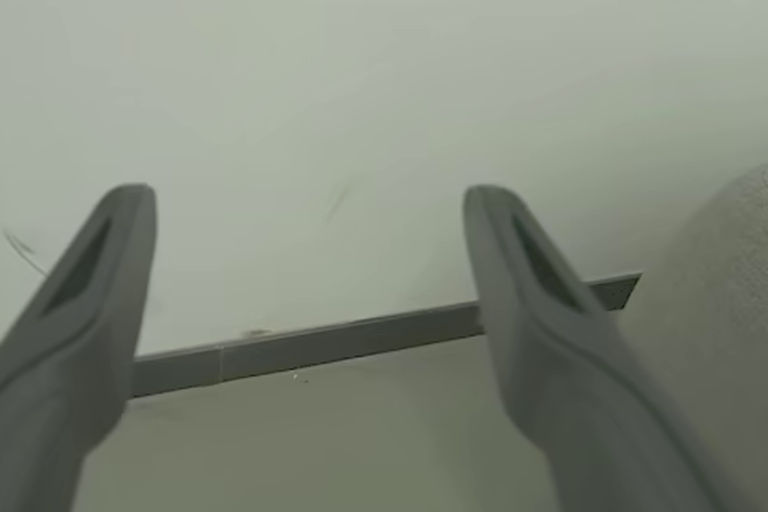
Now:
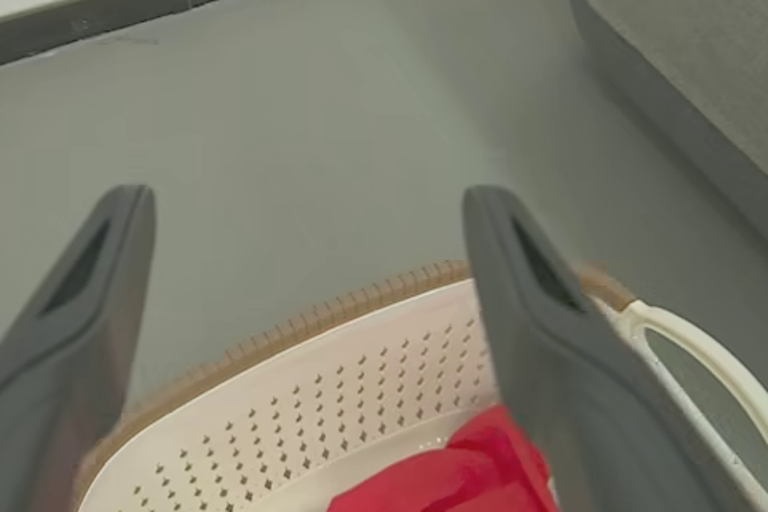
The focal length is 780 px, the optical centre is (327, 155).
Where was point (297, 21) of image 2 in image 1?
[326, 411]
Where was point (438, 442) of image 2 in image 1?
out of view
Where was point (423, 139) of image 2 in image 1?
out of view
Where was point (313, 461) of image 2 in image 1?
out of view
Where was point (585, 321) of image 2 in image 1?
on the gripper
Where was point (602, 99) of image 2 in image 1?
out of view
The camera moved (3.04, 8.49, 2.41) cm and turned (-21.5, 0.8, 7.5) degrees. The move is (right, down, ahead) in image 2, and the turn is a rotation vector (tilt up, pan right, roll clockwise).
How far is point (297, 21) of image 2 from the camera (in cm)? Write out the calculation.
Same point in image 1: (326, 411)
Lens distortion: small
Without the rotation = (326, 411) rotated by (21.5, -0.8, -7.5) degrees = (328, 109)
Shift in y = 109 - 21 = 88 px
Pixels from centre = 109 - 155 = -46 px
Depth = (focal length · move down - pixels from centre · move ahead) / shift = (780 · 8.49 - (-46) · 2.41) / 88 = (6622.2 - (-110.86)) / 88 = 6733.06 / 88 = 76.5 cm
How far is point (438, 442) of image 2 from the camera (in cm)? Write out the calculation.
Same point in image 1: out of view, so can't triangulate
Estimated depth ≈ 47.5 cm
